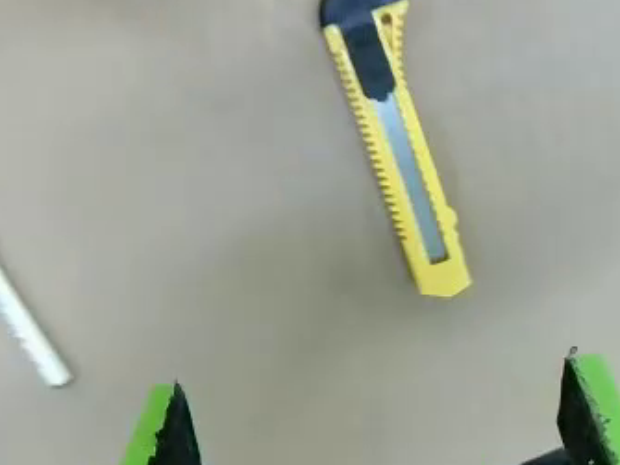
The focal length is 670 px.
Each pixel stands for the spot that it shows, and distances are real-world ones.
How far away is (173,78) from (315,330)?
0.133m

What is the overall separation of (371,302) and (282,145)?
83 mm

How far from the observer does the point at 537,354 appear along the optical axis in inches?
12.24

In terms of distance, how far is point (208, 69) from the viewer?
28.4 cm

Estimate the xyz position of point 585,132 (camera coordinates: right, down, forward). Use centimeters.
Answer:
(12.5, -4.5, 28.2)

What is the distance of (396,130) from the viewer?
28.0 cm

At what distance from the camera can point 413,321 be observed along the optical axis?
309 mm

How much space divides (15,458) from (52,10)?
0.244m

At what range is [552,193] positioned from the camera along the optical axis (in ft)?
0.952

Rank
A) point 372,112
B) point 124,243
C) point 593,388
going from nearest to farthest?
point 593,388
point 372,112
point 124,243

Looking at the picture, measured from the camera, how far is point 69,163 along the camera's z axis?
29.8cm

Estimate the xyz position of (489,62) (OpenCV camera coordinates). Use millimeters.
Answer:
(78, -74, 277)

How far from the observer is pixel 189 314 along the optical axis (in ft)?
1.028

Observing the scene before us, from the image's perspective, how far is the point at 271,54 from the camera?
0.922ft

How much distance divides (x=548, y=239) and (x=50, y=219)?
0.772ft

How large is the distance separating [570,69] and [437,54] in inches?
2.41

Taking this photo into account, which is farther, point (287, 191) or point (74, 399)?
point (74, 399)

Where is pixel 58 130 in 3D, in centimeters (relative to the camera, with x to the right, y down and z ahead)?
(-11.8, -4.6, 29.4)

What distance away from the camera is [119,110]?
0.953 ft

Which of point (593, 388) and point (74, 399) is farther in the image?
point (74, 399)

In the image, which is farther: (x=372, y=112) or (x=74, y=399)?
(x=74, y=399)

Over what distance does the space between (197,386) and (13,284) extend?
106 millimetres

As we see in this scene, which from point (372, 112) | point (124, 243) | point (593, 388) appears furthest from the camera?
point (124, 243)
